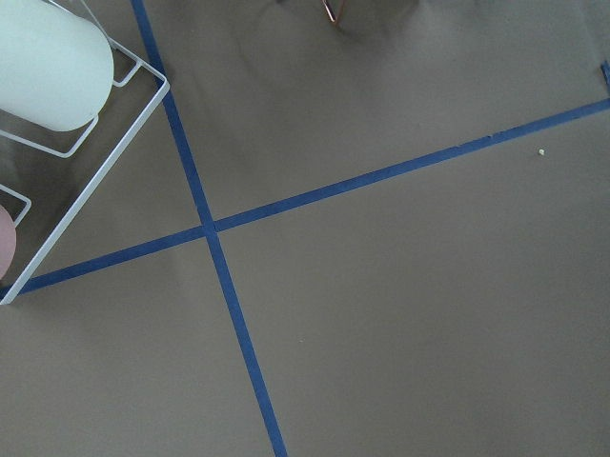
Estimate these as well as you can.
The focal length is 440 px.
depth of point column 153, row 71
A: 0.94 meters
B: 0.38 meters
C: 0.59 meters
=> B
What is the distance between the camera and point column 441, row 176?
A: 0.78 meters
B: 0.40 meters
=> B
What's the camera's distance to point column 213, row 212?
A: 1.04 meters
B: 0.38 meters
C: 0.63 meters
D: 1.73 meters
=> B
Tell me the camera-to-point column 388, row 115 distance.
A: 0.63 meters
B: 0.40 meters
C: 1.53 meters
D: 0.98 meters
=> B
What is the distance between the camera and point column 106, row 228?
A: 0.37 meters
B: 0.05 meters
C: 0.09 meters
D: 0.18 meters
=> A
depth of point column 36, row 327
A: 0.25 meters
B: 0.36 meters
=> B
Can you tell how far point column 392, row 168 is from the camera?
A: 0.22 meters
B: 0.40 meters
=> B
